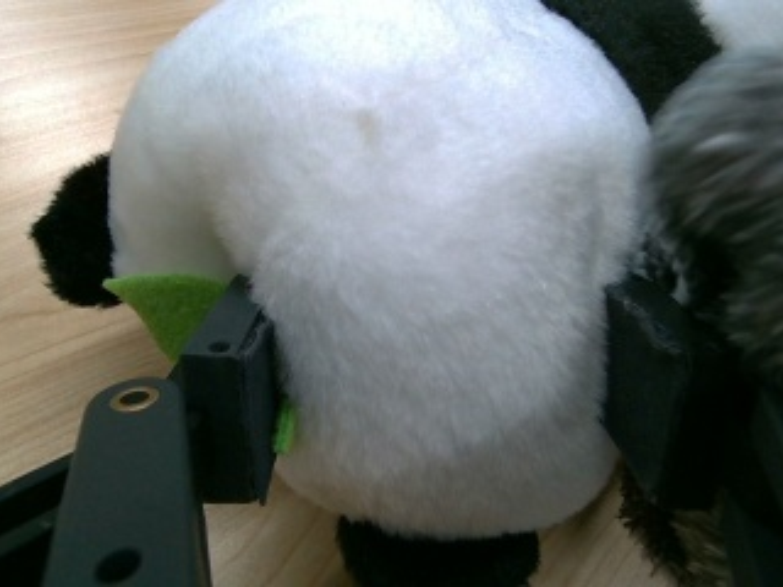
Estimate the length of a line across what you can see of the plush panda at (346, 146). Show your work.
Actual span ≈ 8.4 cm
Edge pixels: (166, 44), (600, 291)
Span in pixels = √((600 - 166)² + (291 - 44)²) = 499 px
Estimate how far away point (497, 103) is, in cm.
7.8
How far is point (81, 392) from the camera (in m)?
0.148
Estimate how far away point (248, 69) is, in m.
0.082
